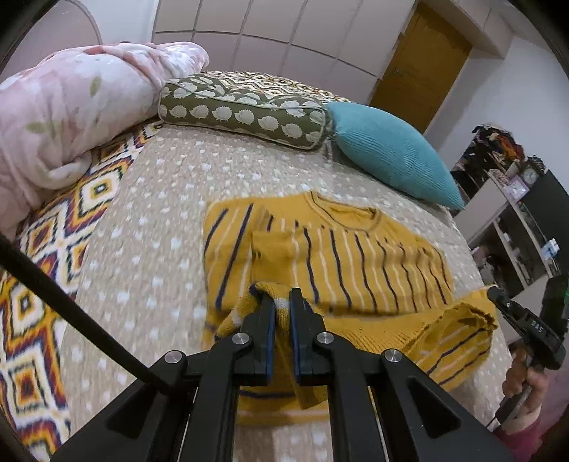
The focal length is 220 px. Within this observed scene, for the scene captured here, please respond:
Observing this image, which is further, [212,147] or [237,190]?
[212,147]

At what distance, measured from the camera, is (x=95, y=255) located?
20.6cm

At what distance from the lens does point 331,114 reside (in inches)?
19.63

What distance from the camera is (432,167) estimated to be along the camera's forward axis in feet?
1.451

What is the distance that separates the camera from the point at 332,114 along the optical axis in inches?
19.49

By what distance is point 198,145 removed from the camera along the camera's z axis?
1.318ft

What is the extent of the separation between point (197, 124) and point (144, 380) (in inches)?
20.34

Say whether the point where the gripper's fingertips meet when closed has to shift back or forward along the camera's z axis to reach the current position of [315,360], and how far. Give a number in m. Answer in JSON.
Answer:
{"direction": "back", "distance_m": 0.058}

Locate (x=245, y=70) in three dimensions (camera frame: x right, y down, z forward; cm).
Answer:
(-33.0, -147.4, 148.9)

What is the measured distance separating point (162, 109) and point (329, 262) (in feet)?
1.592

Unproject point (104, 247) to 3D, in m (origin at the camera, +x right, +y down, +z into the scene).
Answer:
(-0.235, 0.012, 0.217)

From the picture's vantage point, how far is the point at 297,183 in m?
0.409

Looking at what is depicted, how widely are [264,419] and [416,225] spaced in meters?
0.474

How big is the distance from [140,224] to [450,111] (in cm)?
339.0

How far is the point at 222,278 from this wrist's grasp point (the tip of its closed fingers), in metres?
0.112

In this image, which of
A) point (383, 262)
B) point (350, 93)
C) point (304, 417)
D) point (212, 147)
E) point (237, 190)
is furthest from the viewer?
point (350, 93)

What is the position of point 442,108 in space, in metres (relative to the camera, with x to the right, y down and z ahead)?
(2.230, -1.820, 2.039)

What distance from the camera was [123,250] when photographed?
0.743 ft

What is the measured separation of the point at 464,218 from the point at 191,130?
199.2cm

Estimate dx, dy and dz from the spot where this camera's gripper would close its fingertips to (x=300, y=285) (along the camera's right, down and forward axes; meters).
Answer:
(0.021, 0.020, 0.121)

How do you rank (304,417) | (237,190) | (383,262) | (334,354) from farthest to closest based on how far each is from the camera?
(237,190) > (383,262) > (304,417) > (334,354)

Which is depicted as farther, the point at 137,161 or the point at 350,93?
the point at 350,93

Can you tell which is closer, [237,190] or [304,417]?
[304,417]

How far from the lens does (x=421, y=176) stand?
17.55 inches

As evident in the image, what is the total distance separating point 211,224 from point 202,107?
30.2 cm

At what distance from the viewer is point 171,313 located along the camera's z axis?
0.207 metres

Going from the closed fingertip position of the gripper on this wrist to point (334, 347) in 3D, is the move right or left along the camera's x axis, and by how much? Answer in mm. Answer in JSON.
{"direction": "right", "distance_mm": 19}
